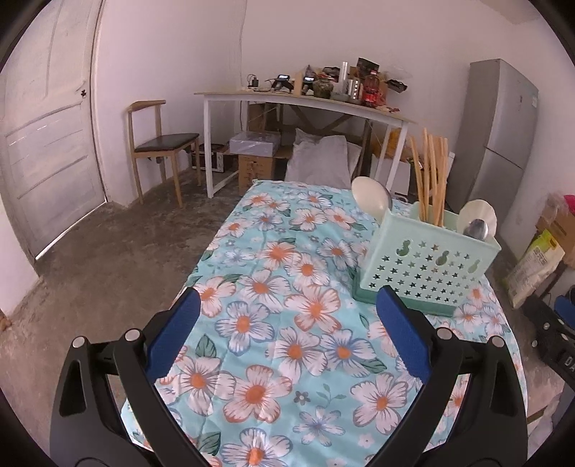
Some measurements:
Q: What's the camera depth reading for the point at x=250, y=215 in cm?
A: around 44 cm
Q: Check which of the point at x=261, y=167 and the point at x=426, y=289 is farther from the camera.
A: the point at x=261, y=167
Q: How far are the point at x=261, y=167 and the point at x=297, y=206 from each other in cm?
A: around 102 cm
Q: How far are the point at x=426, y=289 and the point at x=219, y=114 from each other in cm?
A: around 230 cm
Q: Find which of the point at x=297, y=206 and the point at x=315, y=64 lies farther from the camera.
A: the point at x=315, y=64
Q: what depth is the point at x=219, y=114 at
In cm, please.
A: around 196 cm
